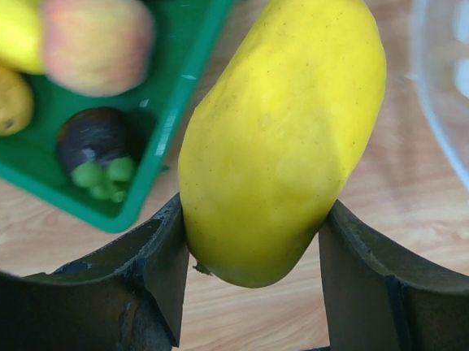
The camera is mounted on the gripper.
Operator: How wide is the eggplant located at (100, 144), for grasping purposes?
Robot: 6.0 cm or so.
